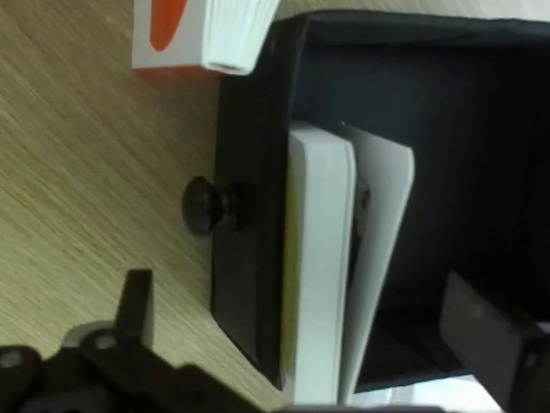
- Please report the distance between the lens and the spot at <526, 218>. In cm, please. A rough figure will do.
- 30 centimetres
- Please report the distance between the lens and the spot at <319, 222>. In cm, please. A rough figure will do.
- 16 centimetres
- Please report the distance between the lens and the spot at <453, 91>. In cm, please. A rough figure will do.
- 28 centimetres
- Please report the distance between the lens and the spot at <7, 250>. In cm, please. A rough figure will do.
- 21 centimetres
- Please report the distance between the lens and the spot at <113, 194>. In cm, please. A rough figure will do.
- 22 centimetres
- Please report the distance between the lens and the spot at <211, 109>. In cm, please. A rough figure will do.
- 23 centimetres
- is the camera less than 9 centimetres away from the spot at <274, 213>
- No
